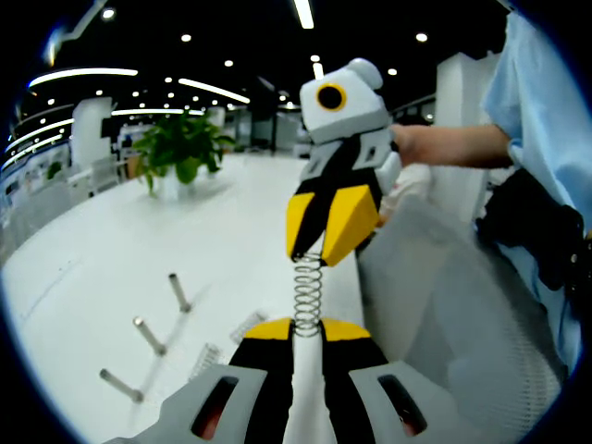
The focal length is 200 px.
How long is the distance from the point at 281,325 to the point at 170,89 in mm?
6157

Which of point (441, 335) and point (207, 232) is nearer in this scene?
point (441, 335)

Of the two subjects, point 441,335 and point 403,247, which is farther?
point 403,247

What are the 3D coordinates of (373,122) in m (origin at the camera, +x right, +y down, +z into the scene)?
(0.062, -0.091, 0.146)

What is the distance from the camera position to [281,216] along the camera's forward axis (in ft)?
1.643

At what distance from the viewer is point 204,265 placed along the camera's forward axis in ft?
0.976

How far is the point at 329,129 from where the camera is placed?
0.552ft

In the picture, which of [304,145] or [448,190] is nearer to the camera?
[448,190]

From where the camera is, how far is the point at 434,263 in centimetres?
20.8

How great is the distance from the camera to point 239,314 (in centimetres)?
22.1

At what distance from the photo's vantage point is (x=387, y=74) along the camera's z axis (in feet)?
9.680

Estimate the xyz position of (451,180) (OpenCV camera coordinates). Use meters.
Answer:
(1.332, -0.407, 1.342)

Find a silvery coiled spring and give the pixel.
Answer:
[307,291]

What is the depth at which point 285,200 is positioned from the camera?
0.621m

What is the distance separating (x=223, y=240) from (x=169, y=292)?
16.2 centimetres

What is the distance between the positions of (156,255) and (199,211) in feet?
0.722

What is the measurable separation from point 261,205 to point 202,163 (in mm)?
250

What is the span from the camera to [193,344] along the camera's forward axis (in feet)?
0.546
